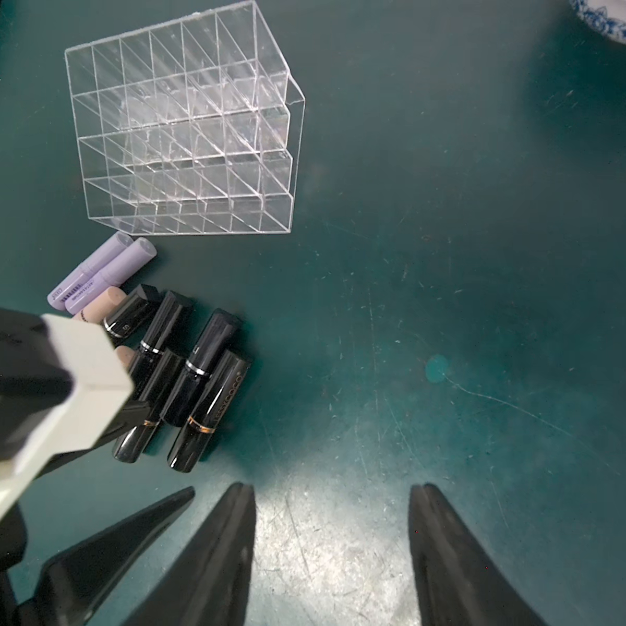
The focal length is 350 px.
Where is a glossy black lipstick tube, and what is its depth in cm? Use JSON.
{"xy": [224, 324], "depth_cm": 23.3}
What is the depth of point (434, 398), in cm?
19.9
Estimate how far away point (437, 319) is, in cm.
20.5
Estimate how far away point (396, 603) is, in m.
0.188
